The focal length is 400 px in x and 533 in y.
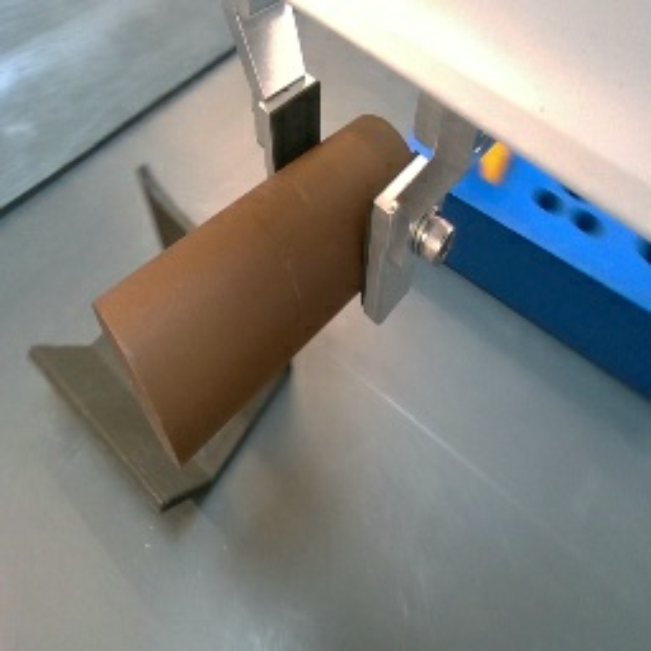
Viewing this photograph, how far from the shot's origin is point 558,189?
28.5 centimetres

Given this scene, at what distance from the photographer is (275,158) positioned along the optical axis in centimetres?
13.2

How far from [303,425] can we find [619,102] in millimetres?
221

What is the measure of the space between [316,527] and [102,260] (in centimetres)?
23.2

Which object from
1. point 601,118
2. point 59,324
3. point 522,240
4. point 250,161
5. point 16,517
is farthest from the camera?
point 250,161

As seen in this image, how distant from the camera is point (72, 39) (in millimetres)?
371

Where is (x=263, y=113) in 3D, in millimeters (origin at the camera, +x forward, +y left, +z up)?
(126, 18, 51)

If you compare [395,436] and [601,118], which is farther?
[395,436]

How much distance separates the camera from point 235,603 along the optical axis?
0.685 feet

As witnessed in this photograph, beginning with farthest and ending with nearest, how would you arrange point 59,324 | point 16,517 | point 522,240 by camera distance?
1. point 59,324
2. point 522,240
3. point 16,517

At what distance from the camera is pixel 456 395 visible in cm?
26.5

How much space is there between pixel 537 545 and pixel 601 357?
4.49 inches

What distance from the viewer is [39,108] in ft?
1.160

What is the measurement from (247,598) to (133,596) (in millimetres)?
61

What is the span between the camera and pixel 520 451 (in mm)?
248

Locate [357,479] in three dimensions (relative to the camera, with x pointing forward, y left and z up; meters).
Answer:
(0.240, -0.024, -0.070)

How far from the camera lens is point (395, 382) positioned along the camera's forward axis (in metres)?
0.270

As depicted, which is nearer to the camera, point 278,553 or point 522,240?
point 278,553

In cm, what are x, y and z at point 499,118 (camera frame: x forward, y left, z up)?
(6.3, -2.9, 2.5)

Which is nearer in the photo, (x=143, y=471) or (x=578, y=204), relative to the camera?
(x=143, y=471)

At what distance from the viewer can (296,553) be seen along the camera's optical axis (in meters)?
0.221

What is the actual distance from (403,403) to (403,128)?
237 millimetres

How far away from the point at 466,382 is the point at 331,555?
0.411 feet
